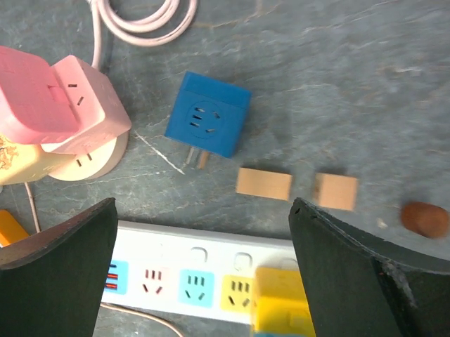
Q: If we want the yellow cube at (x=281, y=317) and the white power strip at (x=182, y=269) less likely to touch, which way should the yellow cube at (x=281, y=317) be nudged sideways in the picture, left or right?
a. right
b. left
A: a
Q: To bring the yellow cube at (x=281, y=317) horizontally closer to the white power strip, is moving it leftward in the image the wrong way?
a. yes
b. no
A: b
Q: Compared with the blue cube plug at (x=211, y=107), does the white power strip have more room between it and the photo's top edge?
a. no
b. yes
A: b
